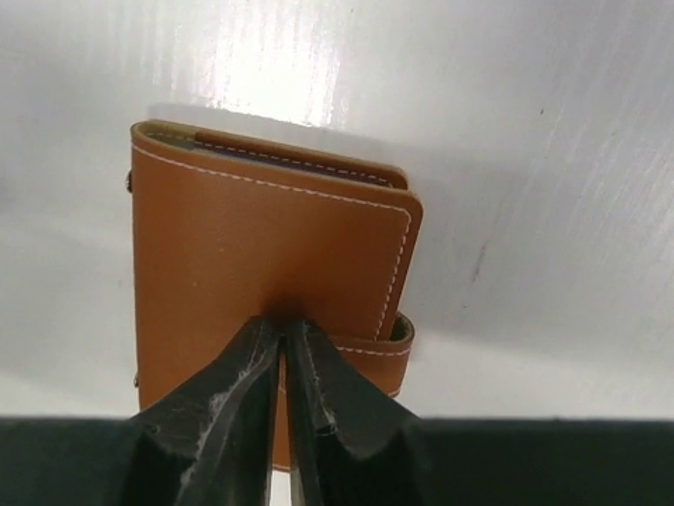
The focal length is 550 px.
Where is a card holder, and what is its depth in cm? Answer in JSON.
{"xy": [253, 228], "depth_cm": 14.3}
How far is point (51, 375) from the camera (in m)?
0.215
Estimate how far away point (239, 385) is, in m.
0.092
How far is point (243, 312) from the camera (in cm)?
15.9
